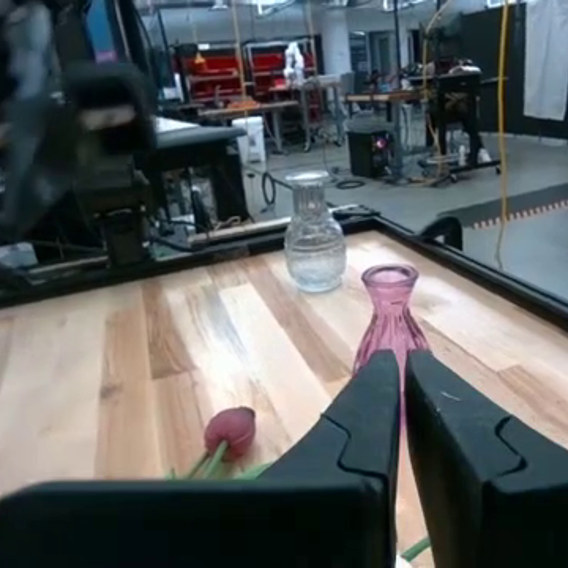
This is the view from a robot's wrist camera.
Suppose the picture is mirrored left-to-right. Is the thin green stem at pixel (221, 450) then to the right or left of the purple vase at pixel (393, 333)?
right
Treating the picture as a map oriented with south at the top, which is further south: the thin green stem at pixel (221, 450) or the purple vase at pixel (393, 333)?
the purple vase
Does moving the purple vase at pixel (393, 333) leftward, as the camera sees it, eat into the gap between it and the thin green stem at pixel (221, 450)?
yes
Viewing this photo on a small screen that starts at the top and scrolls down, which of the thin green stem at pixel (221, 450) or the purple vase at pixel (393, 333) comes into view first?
the purple vase
